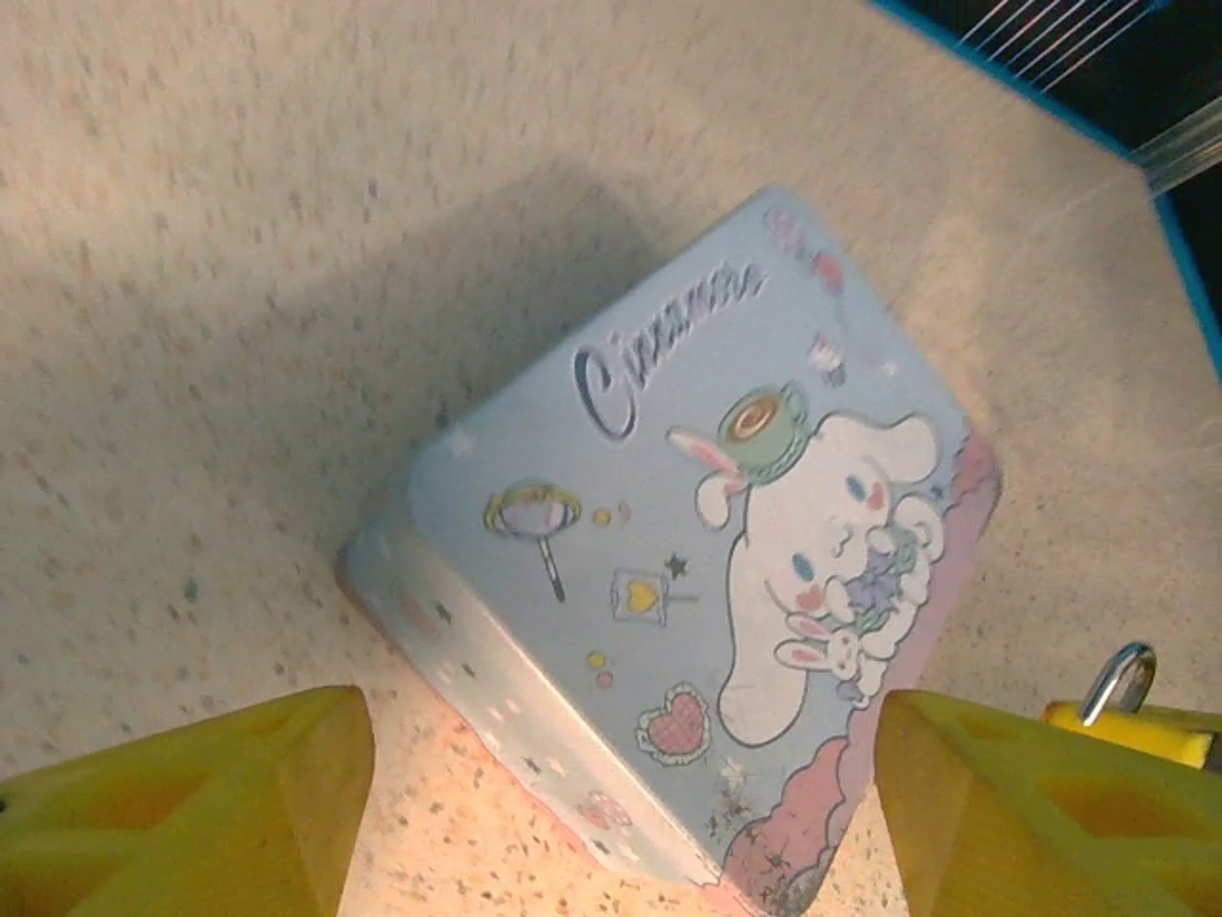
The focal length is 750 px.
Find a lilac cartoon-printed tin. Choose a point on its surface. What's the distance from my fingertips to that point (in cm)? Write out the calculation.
Where the fingertips would meet: at (621, 730), depth ≈ 9.3 cm
Lilac cartoon-printed tin: at (669, 568), depth ≈ 16.9 cm
Forward = object depth - fingertip depth = 16.9 - 9.3 = 7.6 cm
Right of the fingertips ≈ 1.2 cm
Down from the fingertips ≈ -0.9 cm
Distance = √(forward² + right² + down²) = √(7.6² + 1.2² + (-0.9)²) = 7.7 cm
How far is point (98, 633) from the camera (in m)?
0.172
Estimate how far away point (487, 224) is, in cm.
27.0
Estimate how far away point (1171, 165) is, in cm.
68.2
